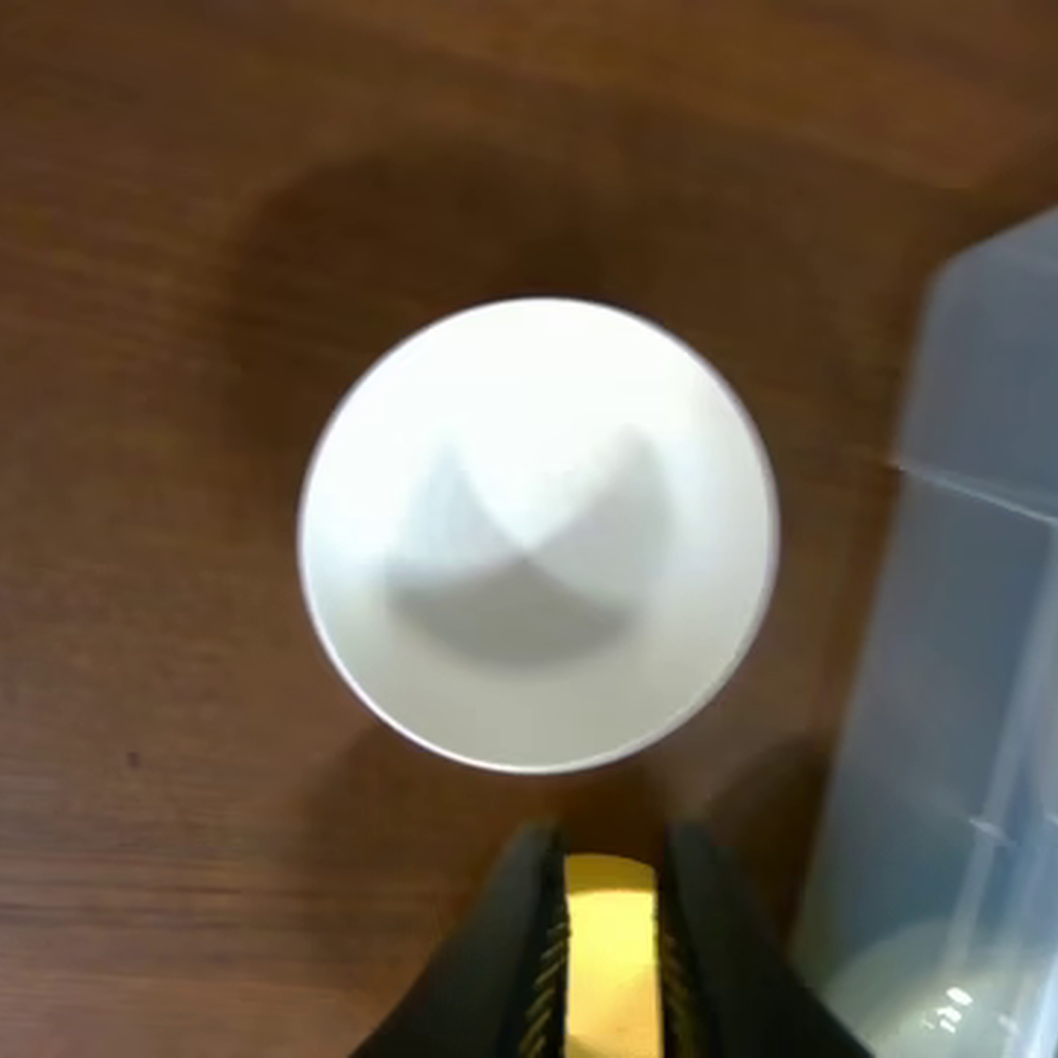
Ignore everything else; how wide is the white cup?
12.1 centimetres.
